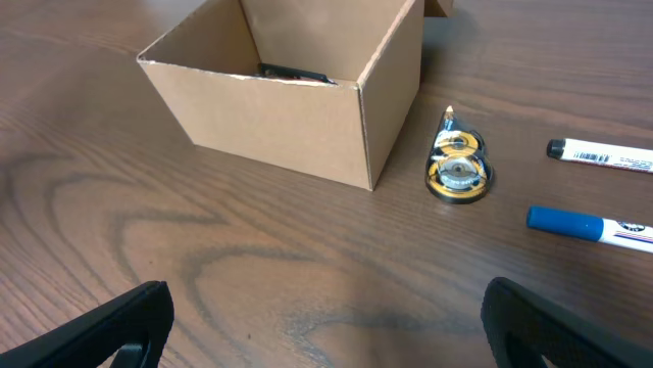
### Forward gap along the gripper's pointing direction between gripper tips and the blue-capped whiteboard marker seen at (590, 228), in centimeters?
Around 10.0 centimeters forward.

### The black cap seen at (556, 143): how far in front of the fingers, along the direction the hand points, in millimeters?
I'd say 162 millimeters.

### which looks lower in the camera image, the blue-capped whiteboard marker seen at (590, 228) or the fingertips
In the camera image, the fingertips appear lower than the blue-capped whiteboard marker seen at (590, 228).

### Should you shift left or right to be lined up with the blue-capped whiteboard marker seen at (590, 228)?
My answer: right.

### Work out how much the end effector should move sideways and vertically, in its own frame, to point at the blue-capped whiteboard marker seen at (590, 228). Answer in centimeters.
The gripper should go 16.2 centimeters right and 3.7 centimeters down.

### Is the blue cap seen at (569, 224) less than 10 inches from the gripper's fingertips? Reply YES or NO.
YES

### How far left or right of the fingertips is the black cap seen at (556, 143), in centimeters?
Looks like 17.1 centimeters right.

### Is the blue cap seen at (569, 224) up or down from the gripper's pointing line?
In the tool frame, the vertical direction toward the blue cap seen at (569, 224) is down.

